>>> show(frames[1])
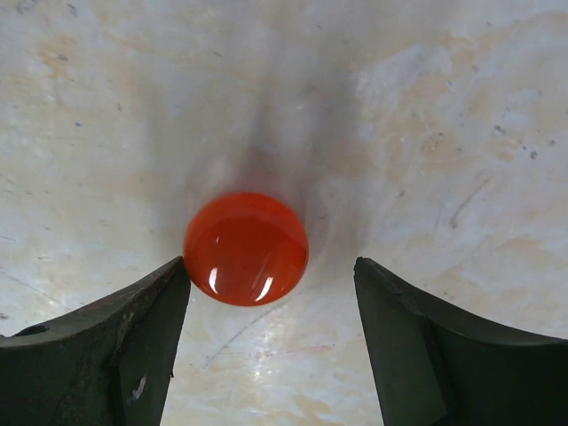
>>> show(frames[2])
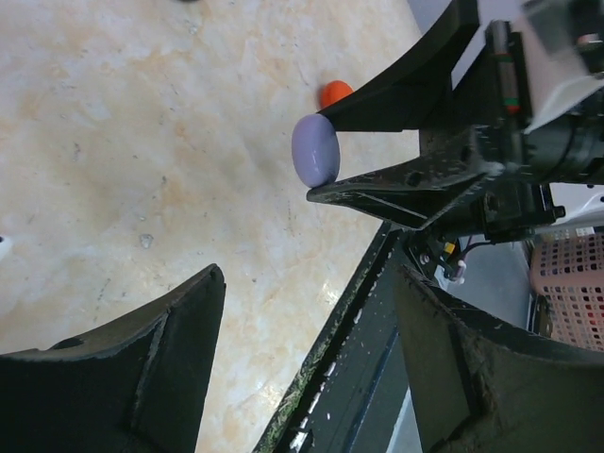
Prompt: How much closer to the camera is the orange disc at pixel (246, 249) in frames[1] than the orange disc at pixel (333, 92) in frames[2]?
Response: 0.249 m

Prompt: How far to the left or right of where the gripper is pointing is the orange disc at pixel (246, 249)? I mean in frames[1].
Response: 0.010 m to the left

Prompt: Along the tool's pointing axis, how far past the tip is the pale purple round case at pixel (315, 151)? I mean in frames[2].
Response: 0.099 m

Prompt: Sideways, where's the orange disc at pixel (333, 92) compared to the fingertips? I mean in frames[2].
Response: 0.024 m to the right

